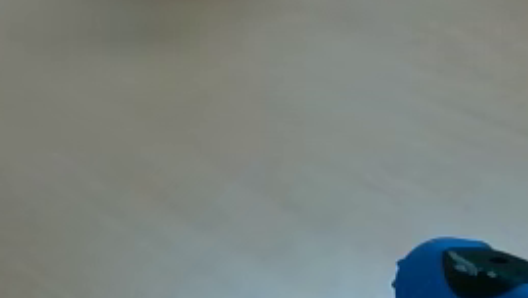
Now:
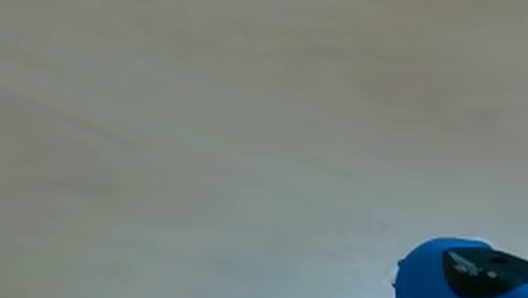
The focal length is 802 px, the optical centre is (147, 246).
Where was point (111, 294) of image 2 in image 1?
[362, 115]
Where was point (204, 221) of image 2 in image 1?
[447, 71]
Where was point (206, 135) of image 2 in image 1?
[452, 0]
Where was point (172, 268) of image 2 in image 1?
[417, 104]
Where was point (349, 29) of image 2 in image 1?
out of view
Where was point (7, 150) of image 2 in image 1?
out of view
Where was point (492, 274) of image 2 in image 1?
on the gripper
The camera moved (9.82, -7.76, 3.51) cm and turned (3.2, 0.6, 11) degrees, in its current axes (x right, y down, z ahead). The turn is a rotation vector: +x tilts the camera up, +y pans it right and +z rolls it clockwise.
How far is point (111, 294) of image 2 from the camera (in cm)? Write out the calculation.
Same point in image 1: (362, 115)
Lens distortion: small
Without the rotation = (362, 115) rotated by (-3.2, -0.6, -11) degrees = (327, 123)
Shift in x = 327 - 111 = 216 px
Pixels from centre = 327 - 147 = 180 px
Depth = (focal length * move right - pixels from centre * move ahead) / shift = (802 * 9.82 - 180 * 3.51) / 216 = (7875.64 - 631.8) / 216 = 7243.84 / 216 = 33.5 cm
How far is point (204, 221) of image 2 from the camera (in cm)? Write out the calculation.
Same point in image 1: (447, 71)
Lens distortion: small
Without the rotation = (447, 71) rotated by (-3.2, -0.6, -11) degrees = (400, 66)
Shift in x = 400 - 204 = 196 px
Pixels from centre = 400 - 147 = 253 px
Depth = (focal length * move right - pixels from centre * move ahead) / shift = (802 * 9.82 - 253 * 3.51) / 196 = (7875.64 - 888.03) / 196 = 6987.61 / 196 = 35.7 cm
